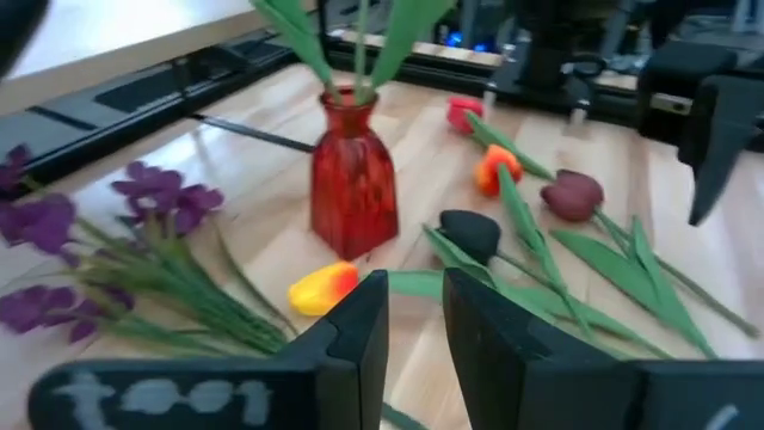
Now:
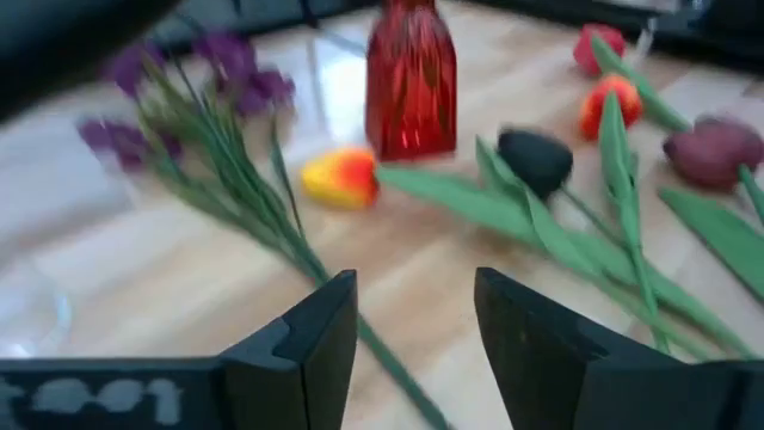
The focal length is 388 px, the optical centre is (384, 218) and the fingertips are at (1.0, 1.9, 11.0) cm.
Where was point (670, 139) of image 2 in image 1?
[543, 188]
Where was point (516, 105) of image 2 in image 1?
[423, 172]
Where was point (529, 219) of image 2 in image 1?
[492, 286]
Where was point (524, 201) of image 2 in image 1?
[484, 273]
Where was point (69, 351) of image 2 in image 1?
out of view
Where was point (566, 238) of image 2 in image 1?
[513, 290]
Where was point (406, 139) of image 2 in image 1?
[362, 239]
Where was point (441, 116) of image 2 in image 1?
[386, 213]
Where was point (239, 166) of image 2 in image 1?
[227, 307]
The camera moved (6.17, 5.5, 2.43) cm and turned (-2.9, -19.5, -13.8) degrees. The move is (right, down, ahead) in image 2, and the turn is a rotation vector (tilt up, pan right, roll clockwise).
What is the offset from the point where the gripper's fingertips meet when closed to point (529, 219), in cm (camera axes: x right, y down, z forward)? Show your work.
Match in image 1: (492, 286)
Lens distortion: small
Corrected for the turn = (492, 286) rotated by (2.9, 19.5, 13.8) degrees = (631, 320)
Parallax in x = 631 − 529 = 102 px
Pixels from centre = 631 − 384 = 247 px
Depth = (focal length × move right − pixels from centre × move ahead) / parallax = (388 × 6.17 − 247 × 2.43) / 102 = (2393.96 − 600.21) / 102 = 1793.75 / 102 = 17.6 cm
Right of the camera = (x − centre x) × depth / focal length = (529 − 384) × 17.6 / 388 = 6.6 cm
Down from the camera = (y − centre y) × depth / focal length = (219 − 218) × 17.6 / 388 = 0.0 cm
Offset = (right, down, depth) − fingertips = (6.6, 0.0, 17.6) − (1.0, 1.9, 11.0) = (5.6, -1.9, 6.6) cm
Between the fingers? no
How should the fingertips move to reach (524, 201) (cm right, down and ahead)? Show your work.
Match in image 1: (484, 273)
Lens distortion: small
Corrected for the turn = (484, 273) rotated by (2.9, 19.5, 13.8) degrees = (625, 303)
Parallax in y = 303 − 201 = 102 px
Pixels from centre = 303 − 218 = 85 px
Depth = (focal length × move down − pixels from centre × move ahead) / parallax = (388 × 5.5 − 85 × 2.43) / 102 = (2134 − 206.55) / 102 = 1927.45 / 102 = 18.9 cm
Right of the camera = (x − centre x) × depth / focal length = (524 − 384) × 18.9 / 388 = 6.8 cm
Down from the camera = (y − centre y) × depth / focal length = (201 − 218) × 18.9 / 388 = -0.8 cm
Offset = (right, down, depth) − fingertips = (6.8, -0.8, 18.9) − (1.0, 1.9, 11.0) = (5.8, -2.7, 7.9) cm
Between the fingers? no
